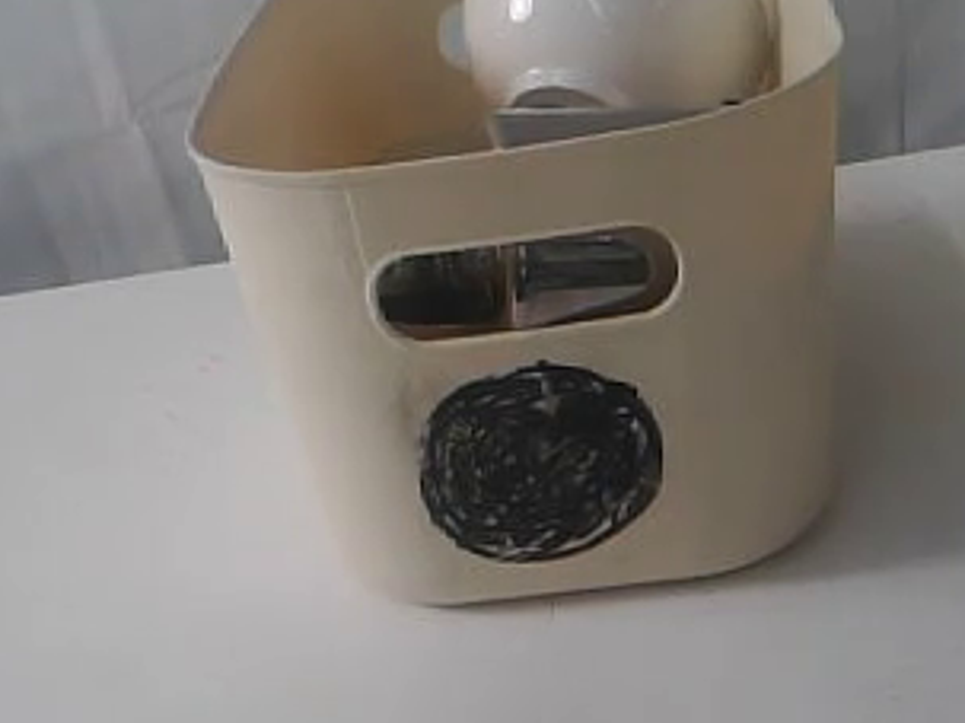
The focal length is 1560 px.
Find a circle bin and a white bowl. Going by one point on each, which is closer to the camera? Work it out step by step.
Circle bin: at (651, 444), depth ~ 42.1 cm
White bowl: at (600, 1), depth ~ 50.9 cm
Depths: 42.1 < 50.9
Closer to the camera: circle bin
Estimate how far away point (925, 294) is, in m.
0.595
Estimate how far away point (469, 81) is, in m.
0.605
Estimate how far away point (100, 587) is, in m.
0.508
